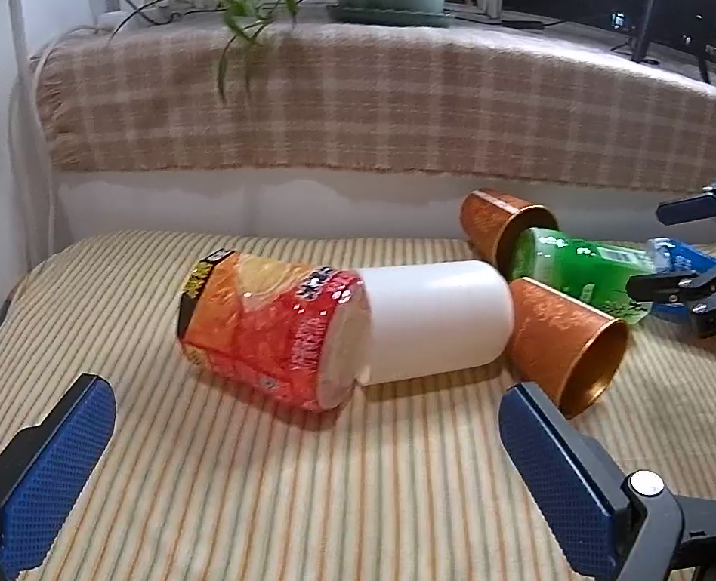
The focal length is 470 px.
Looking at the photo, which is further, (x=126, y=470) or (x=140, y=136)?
(x=140, y=136)

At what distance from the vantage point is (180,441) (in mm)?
249

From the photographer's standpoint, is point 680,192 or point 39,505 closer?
point 39,505

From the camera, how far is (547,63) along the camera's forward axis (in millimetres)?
370

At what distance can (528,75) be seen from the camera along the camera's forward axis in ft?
1.234

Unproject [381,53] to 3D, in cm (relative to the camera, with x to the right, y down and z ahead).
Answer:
(2.4, -20.4, 36.5)

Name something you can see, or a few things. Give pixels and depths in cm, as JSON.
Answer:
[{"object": "striped bed", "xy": [226, 529], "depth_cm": 20.9}]

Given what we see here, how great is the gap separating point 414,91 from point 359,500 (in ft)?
1.085

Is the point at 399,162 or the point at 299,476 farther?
the point at 399,162

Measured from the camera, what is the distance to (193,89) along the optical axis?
1.220 feet

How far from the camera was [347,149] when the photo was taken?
0.415 m

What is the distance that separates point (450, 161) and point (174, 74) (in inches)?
10.64

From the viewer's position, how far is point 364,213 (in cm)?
45.9

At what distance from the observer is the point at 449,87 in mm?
385

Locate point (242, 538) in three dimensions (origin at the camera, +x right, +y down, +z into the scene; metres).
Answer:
(-0.054, 0.126, 0.206)

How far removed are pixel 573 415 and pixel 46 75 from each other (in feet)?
1.763

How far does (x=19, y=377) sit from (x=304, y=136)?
31.8 cm

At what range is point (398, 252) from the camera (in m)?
0.438
